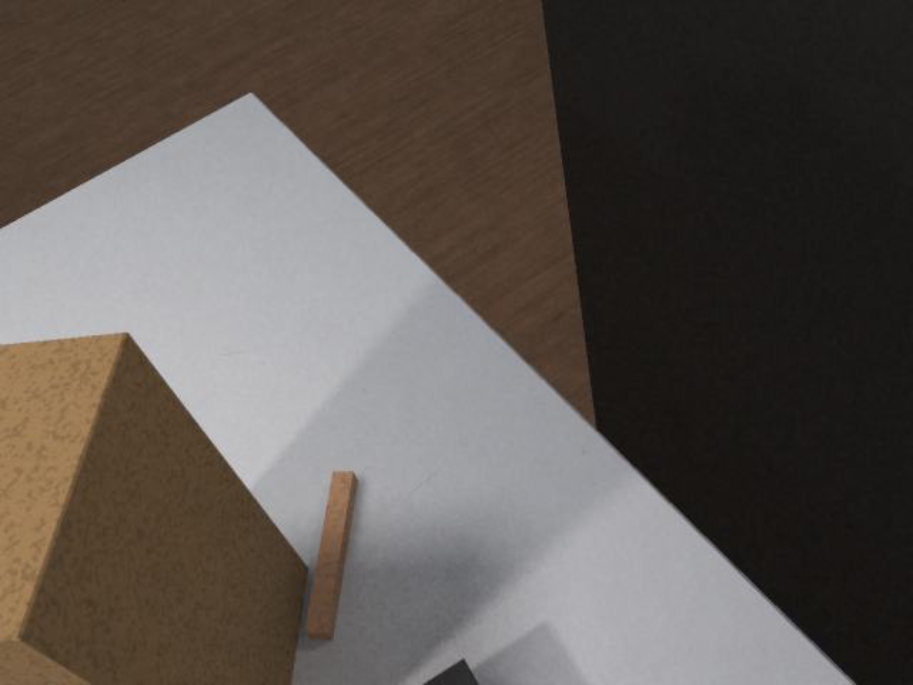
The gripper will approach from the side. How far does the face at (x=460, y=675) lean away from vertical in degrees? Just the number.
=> 90
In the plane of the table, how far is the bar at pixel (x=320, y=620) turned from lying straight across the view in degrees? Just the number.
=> 86
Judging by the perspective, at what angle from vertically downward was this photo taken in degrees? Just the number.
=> 40
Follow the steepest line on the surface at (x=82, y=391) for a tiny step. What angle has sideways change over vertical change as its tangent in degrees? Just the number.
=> 90
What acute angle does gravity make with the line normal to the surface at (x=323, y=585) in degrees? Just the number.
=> 0
